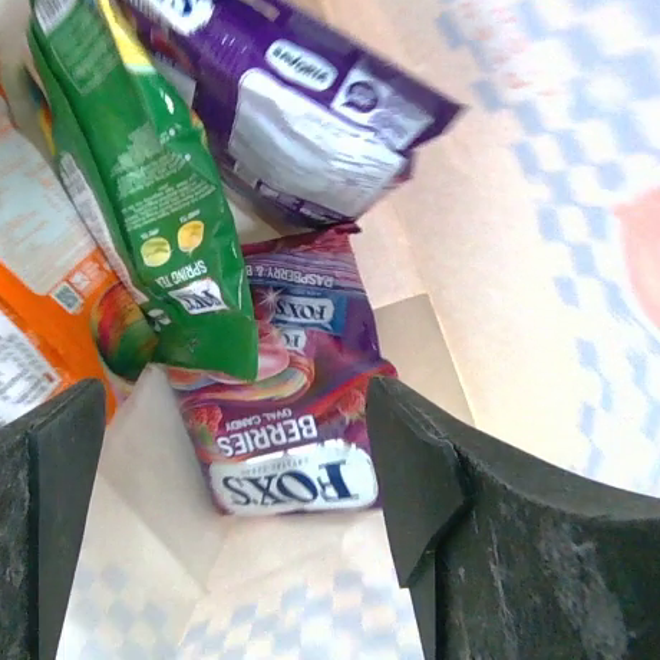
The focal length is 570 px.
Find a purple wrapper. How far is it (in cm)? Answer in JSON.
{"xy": [317, 125], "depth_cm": 18.5}
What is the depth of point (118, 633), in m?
0.225
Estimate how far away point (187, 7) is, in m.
0.174
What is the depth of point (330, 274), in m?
0.244
